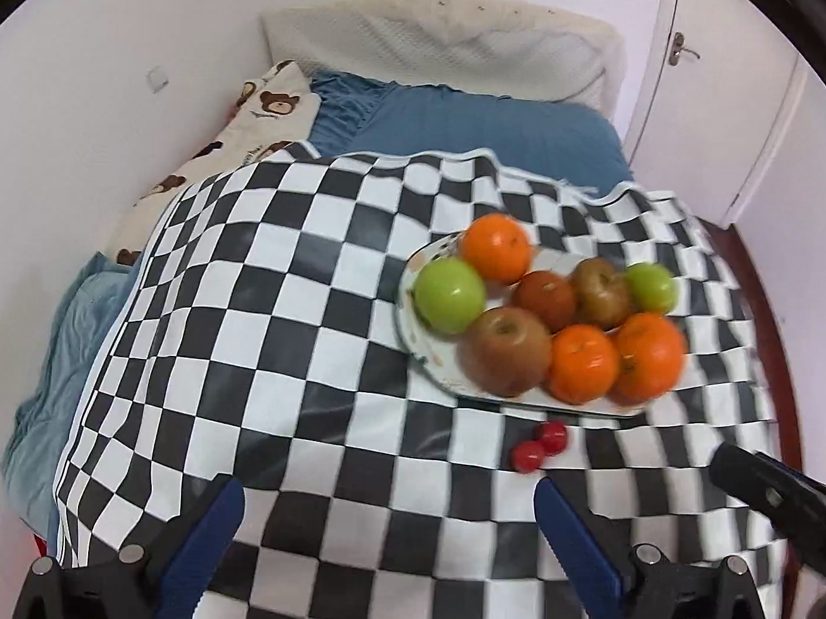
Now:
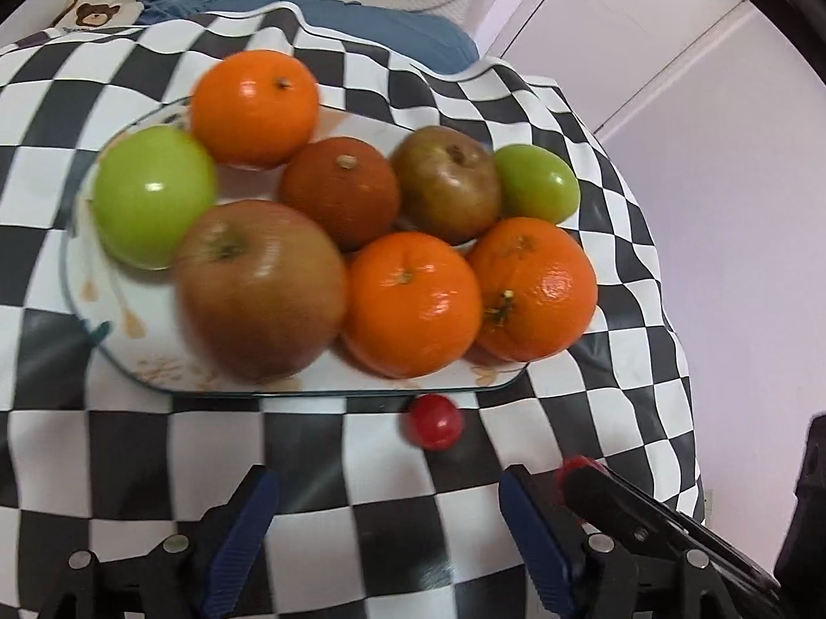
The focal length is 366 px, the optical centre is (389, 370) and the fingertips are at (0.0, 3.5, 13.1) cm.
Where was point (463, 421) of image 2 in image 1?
[607, 435]
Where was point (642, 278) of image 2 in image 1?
[733, 347]
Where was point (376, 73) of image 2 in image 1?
[553, 210]
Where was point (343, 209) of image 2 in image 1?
[549, 312]
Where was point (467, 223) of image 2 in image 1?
[611, 317]
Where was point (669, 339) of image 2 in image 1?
[750, 392]
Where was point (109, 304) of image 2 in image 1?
[422, 347]
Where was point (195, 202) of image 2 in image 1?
[477, 301]
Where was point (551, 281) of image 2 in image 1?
[657, 352]
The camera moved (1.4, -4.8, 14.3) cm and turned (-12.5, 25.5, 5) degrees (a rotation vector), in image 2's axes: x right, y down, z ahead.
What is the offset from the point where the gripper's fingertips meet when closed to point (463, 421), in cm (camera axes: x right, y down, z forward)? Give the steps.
Same point in image 1: (607, 435)
Lens distortion: too large to triangulate
Depth ≈ 19.1 cm
Right of the camera = (x - centre x) * depth / focal length = (463 - 389) * 19.1 / 366 = 3.9 cm
Down from the camera = (y - centre y) * depth / focal length = (421 - 370) * 19.1 / 366 = 2.7 cm
Offset = (right, down, depth) - fingertips = (3.9, 2.7, 19.1) - (0.0, 3.5, 13.1) = (3.9, -0.8, 6.0) cm
Between the fingers? no
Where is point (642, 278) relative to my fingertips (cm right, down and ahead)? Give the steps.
Same point in image 1: (733, 347)
Lens distortion: too large to triangulate
Depth ≈ 24.5 cm
Right of the camera ≈ 21.1 cm
Down from the camera ≈ -7.7 cm
Offset = (right, down, depth) - fingertips = (21.1, -7.7, 24.5) - (0.0, 3.5, 13.1) = (21.1, -11.2, 11.4) cm
Between the fingers? no
